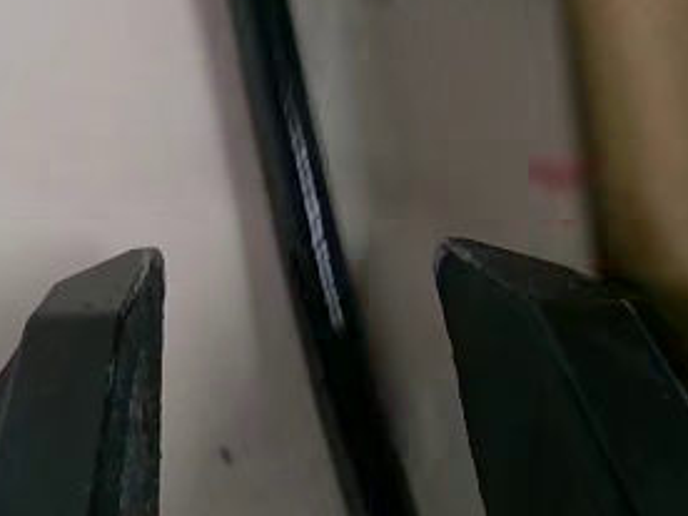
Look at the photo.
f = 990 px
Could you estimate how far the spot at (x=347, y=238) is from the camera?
roughly 12 centimeters
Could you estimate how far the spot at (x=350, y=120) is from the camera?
roughly 12 centimeters
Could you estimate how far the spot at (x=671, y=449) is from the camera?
roughly 7 centimeters
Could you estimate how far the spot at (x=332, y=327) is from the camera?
roughly 12 centimeters
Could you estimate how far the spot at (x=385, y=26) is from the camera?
roughly 12 centimeters
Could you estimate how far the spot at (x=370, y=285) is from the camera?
roughly 12 centimeters
